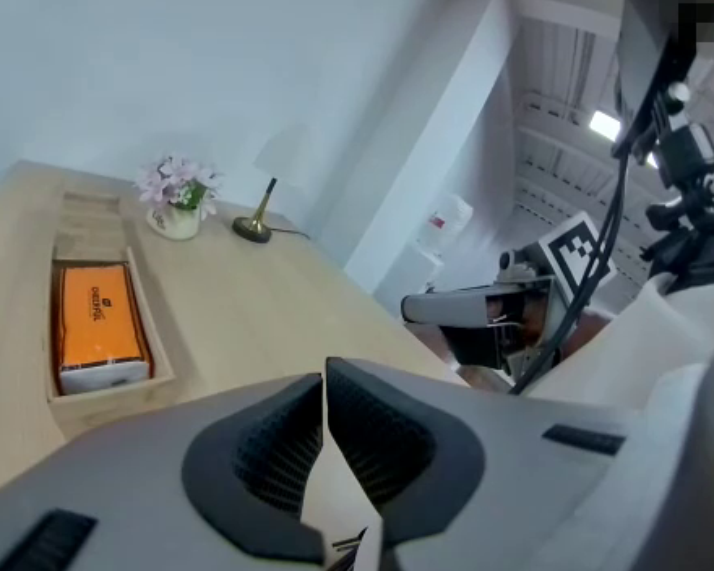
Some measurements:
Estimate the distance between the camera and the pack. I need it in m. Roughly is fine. 0.17 meters
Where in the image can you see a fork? Fork not found
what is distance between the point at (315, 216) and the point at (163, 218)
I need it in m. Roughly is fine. 0.85 meters
